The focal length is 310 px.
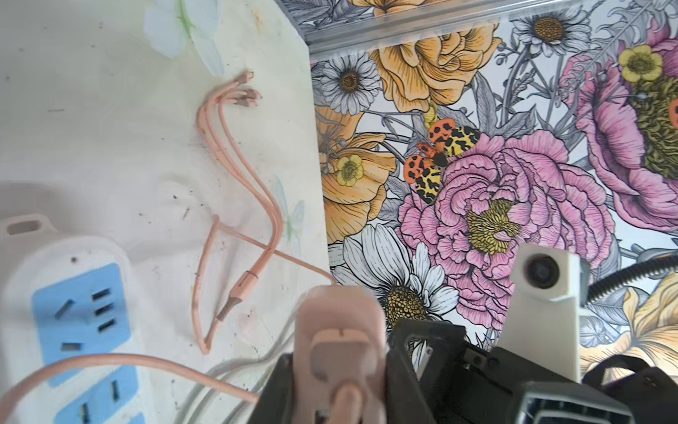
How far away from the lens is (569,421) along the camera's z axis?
154 millimetres

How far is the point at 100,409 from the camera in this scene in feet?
0.433

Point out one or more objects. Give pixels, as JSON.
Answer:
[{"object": "pink cable", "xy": [99, 361]}]

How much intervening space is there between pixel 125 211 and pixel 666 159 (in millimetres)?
744

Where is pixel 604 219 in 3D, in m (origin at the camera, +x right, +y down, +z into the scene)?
(0.458, 0.011, 0.536)

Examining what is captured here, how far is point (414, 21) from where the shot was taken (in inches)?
22.13

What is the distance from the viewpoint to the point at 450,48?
575 millimetres

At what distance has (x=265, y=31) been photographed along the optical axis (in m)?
0.383

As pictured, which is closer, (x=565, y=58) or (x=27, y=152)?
(x=27, y=152)

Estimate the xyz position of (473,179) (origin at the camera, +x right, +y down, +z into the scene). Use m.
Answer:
(0.253, -0.059, 0.582)

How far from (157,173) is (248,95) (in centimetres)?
14.9

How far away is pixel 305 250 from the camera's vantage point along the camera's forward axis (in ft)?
1.508

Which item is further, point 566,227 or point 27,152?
point 566,227

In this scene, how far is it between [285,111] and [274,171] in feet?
0.315

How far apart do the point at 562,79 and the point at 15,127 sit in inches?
27.22

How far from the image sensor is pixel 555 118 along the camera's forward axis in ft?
1.777

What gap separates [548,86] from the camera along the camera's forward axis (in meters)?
0.541

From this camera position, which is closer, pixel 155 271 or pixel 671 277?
pixel 155 271
